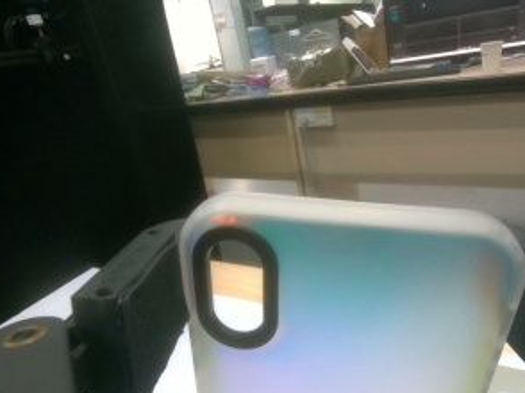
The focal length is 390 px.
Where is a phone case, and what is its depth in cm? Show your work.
Position in the image: (395, 279)
Edges: (190, 310), (515, 310)
Apparent size = 515 - 190 = 325 px
Actual size ~ 6.9 cm
Depth = focal length * actual size / apparent size = 390 * 6.9 / 325 = 8.3 cm
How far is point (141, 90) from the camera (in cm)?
139.4
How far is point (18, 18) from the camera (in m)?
1.191
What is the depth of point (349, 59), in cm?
173.9
